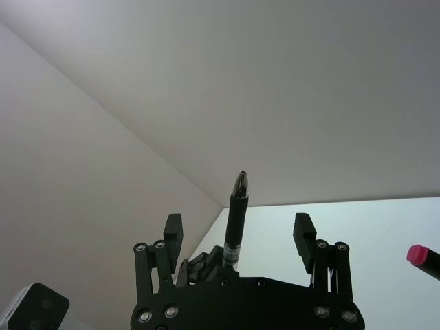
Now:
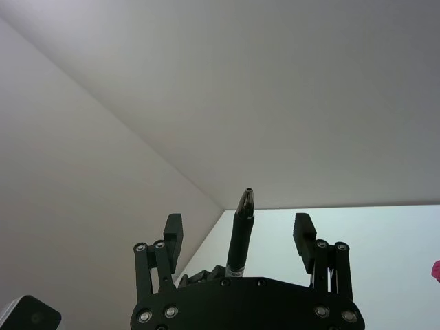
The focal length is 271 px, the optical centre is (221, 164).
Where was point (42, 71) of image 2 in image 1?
[40, 71]
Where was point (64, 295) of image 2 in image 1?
[65, 295]
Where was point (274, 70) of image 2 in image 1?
[271, 67]
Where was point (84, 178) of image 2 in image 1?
[83, 178]
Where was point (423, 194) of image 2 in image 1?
[419, 187]
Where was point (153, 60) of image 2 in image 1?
[151, 59]
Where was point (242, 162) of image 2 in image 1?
[240, 159]
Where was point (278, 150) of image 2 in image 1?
[276, 146]
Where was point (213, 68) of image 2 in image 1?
[210, 66]
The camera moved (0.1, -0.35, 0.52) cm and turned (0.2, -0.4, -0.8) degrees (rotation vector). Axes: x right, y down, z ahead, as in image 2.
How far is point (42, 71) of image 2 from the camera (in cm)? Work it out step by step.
Same point in image 1: (40, 71)
Lens distortion: small
Corrected for the turn = (40, 71) rotated by (-0.2, 0.4, 0.8) degrees = (44, 70)
Disparity in x = 44 - 42 = 2 px, too small to triangulate
Depth by eye ≈ 80.7 cm
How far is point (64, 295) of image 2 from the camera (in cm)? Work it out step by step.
Same point in image 1: (65, 295)
Lens distortion: small
Corrected for the turn = (65, 295) rotated by (-0.2, 0.4, 0.8) degrees = (65, 293)
Disparity in y = 293 - 295 = -2 px, too small to triangulate
Depth by eye ≈ 74.5 cm
